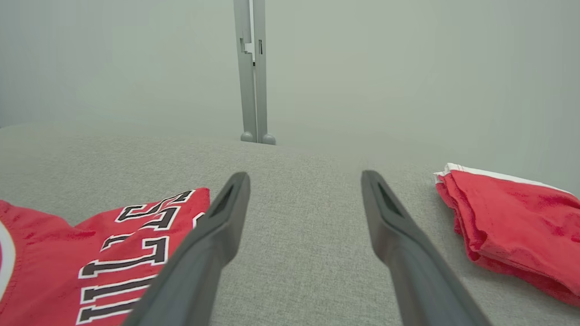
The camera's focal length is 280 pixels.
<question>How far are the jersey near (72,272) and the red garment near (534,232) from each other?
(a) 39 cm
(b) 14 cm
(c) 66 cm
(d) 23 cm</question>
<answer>a</answer>
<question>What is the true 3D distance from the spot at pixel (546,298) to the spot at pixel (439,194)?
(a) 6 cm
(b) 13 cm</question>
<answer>b</answer>
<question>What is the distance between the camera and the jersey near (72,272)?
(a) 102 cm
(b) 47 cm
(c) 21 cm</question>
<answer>c</answer>
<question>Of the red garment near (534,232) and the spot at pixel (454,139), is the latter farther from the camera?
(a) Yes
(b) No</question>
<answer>a</answer>
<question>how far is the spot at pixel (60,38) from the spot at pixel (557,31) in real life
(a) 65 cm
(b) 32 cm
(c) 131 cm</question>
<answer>c</answer>
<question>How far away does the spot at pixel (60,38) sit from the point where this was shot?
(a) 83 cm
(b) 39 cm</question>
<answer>a</answer>
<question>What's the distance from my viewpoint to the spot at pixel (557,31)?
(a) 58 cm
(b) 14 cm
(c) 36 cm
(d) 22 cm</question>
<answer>a</answer>
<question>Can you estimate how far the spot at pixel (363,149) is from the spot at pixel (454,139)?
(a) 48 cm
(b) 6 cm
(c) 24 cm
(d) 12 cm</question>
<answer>c</answer>
